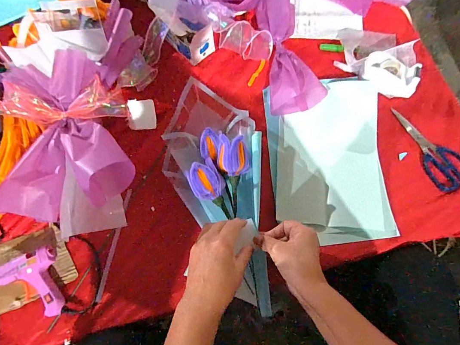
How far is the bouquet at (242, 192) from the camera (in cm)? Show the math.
Edges: (189, 78), (266, 317)
Actual span ~ 41.0 cm
Span in the image = sqrt((266 - 189)**2 + (317 - 78)**2) = 251 px
Focal length ~ 280 px
Distance from the camera = focal length * actual span / span in the image = 280 * 41.0 / 251 = 45.7 cm
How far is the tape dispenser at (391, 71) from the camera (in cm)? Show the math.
Edges: (363, 63), (417, 86)
Actual span ~ 10.9 cm
Span in the image = sqrt((417 - 363)**2 + (86 - 63)**2) = 59 px
Distance from the camera = focal length * actual span / span in the image = 280 * 10.9 / 59 = 51.7 cm
